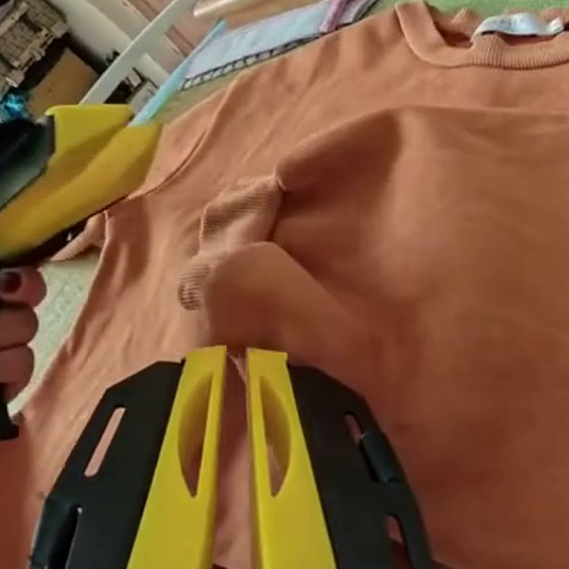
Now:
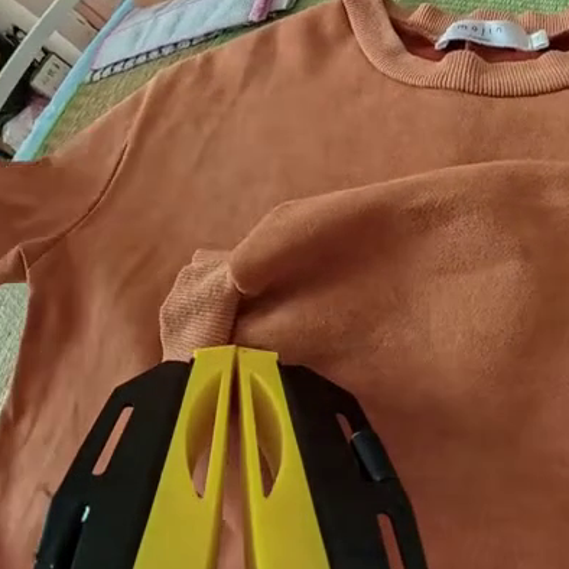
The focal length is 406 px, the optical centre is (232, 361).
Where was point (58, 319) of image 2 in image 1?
[127, 263]
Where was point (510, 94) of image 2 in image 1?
[528, 67]
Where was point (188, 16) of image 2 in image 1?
[269, 32]
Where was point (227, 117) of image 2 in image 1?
[294, 103]
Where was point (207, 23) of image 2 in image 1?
[285, 36]
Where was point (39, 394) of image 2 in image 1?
[99, 328]
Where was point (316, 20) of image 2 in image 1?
[374, 26]
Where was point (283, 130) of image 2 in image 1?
[340, 108]
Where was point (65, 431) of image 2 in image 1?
[116, 357]
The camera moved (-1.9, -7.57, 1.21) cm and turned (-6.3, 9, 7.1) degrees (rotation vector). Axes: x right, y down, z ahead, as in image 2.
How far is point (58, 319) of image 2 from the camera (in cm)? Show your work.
In image 1: (127, 263)
Lens distortion: too large to triangulate
Depth ≈ 30.9 cm
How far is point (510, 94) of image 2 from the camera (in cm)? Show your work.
In image 1: (528, 67)
Lens distortion: too large to triangulate
Depth ≈ 15.9 cm
